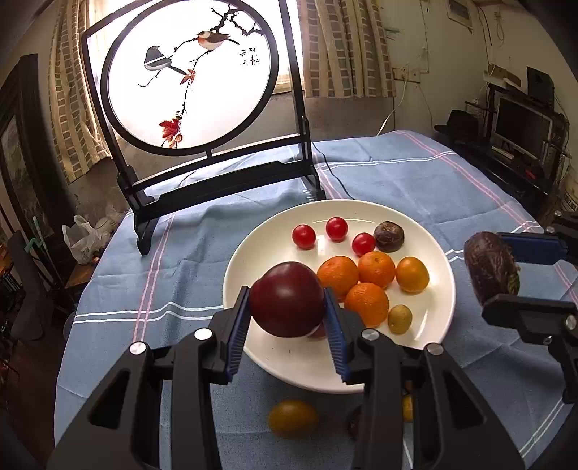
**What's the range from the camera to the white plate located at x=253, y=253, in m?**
0.276 meters

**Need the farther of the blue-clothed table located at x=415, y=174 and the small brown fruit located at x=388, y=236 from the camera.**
the blue-clothed table

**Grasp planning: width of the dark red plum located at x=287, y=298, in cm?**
3.7 centimeters

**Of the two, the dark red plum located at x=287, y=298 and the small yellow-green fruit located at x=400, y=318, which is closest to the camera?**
the dark red plum

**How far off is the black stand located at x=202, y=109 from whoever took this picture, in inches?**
11.7 inches

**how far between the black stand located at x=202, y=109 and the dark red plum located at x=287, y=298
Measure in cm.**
33.7 centimeters

